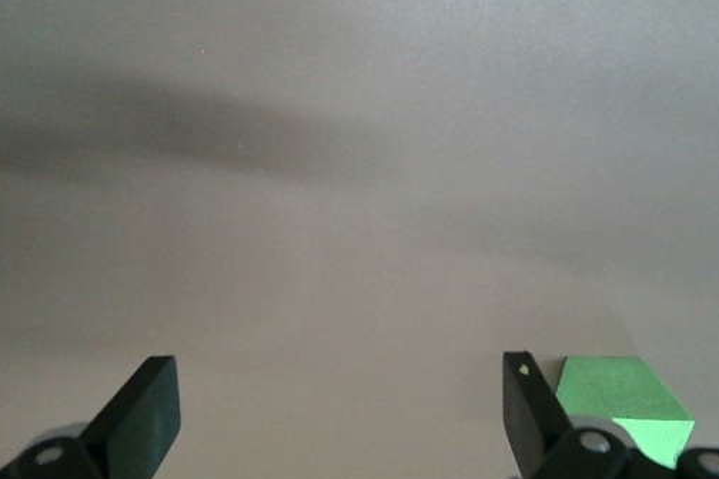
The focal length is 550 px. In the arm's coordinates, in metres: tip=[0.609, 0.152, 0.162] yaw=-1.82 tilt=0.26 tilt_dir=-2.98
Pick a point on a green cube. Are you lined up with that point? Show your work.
Green cube: at (614, 388)
Spot straight below the gripper: (325, 164)
Error right in the image: about 0.186 m
Error up in the image: about -0.162 m
Image right, in the arm's axes = (cos(yaw), sin(yaw)) = (cos(-1.82), sin(-1.82)) = (-0.247, -0.969)
Image up, in the arm's axes = (-sin(yaw), cos(yaw)) = (0.969, -0.247)
Move = error right * image right + error up * image up = 0.186 * (-0.247, -0.969) + (-0.162) * (0.969, -0.247) = (-0.203, -0.140) m
Goal = tip + move = (0.609, 0.152) + (-0.203, -0.140) = (0.406, 0.012) m
Length of the move = sqrt((-0.203)^2 + (-0.140)^2) = 0.247 m
Lined up (within 0.02 m)? 0.247 >= 0.02, so no
